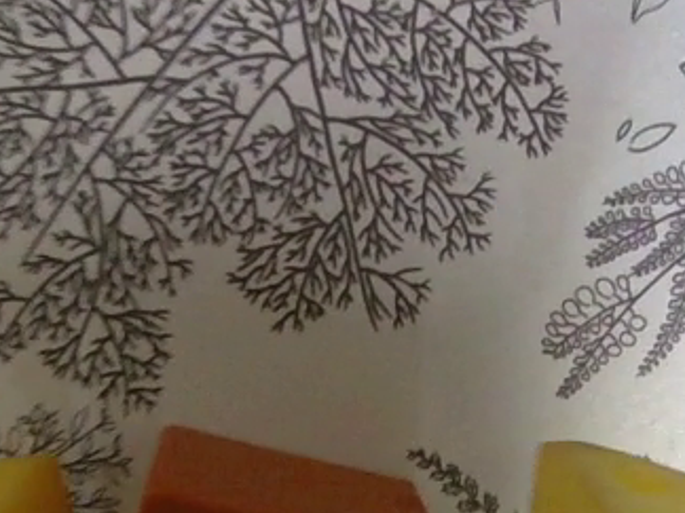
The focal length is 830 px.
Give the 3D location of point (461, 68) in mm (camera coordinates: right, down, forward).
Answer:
(14, -22, 97)

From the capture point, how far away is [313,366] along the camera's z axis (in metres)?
0.100

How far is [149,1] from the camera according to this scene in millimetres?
92

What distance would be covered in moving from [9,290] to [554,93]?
69mm

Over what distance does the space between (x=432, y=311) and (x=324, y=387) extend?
0.052 ft

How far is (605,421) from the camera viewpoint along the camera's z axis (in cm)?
10.5

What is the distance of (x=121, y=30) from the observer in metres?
0.092

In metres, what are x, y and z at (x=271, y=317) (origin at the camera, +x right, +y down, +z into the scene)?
(-0.009, 0.007, 0.098)

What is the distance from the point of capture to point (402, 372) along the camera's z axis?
0.332ft

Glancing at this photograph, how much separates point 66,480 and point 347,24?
0.208ft

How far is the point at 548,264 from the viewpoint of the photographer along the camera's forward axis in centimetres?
10.2

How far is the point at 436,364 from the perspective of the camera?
0.333 ft

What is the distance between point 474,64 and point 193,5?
0.034m

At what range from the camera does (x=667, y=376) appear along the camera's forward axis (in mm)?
105

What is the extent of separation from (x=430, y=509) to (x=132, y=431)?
0.037m

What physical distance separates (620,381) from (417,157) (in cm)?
3.7

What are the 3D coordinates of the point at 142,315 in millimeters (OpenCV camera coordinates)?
(-24, 7, 97)

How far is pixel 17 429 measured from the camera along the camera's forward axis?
0.097 metres
